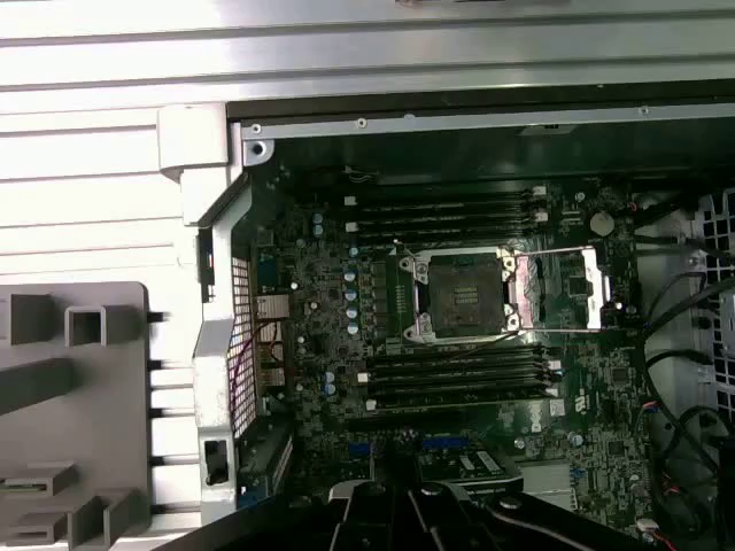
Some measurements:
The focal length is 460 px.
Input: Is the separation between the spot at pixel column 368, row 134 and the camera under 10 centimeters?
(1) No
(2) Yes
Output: 1
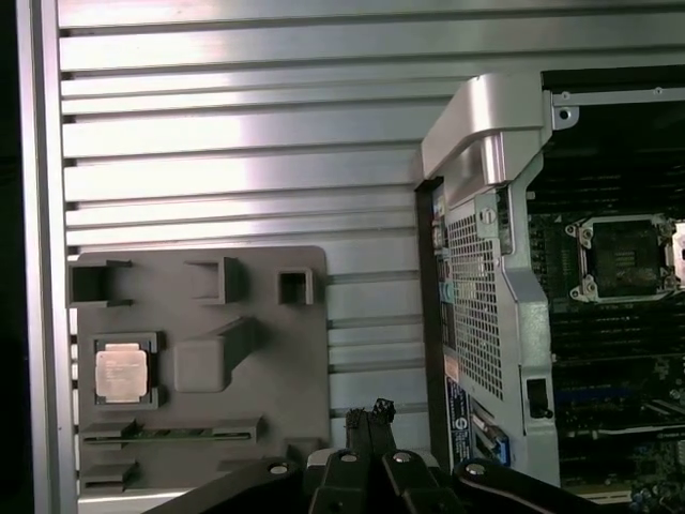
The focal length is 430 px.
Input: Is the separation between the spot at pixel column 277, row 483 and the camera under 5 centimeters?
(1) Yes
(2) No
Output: 2
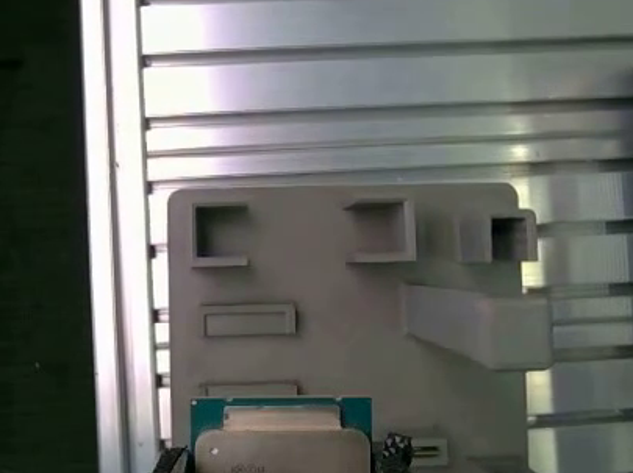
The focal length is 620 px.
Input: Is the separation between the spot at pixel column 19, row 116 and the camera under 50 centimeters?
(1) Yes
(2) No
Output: 2
